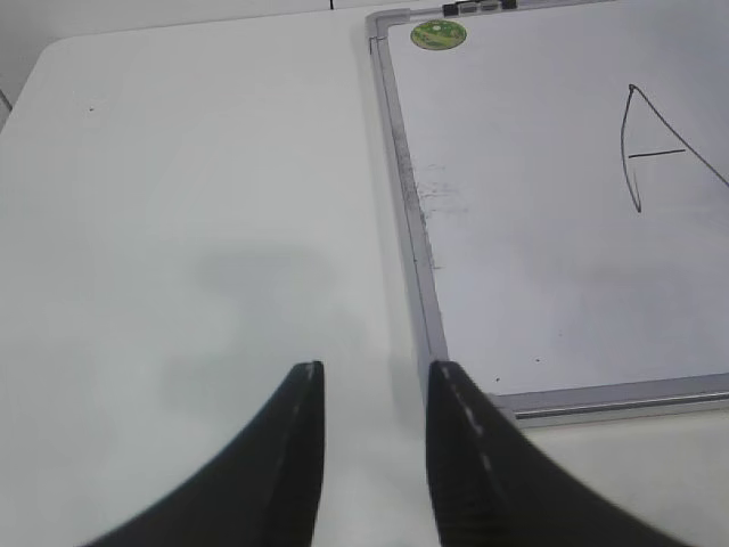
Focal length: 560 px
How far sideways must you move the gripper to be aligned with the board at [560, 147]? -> Right by 149 mm.
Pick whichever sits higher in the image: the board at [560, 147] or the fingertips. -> The board at [560, 147].
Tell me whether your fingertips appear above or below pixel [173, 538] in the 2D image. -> Above.
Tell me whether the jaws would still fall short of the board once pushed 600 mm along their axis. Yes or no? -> No.
